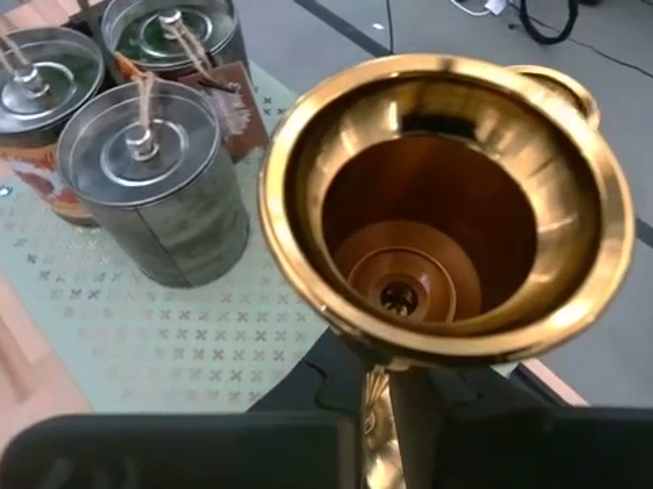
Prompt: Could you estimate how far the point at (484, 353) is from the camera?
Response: 6.0 cm

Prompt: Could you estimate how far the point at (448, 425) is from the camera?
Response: 6.2 cm

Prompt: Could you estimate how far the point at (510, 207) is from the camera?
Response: 8.8 cm

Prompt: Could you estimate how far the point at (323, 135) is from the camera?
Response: 8.1 cm

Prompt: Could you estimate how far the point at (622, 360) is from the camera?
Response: 117.0 cm

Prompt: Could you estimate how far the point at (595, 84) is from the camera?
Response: 162.2 cm

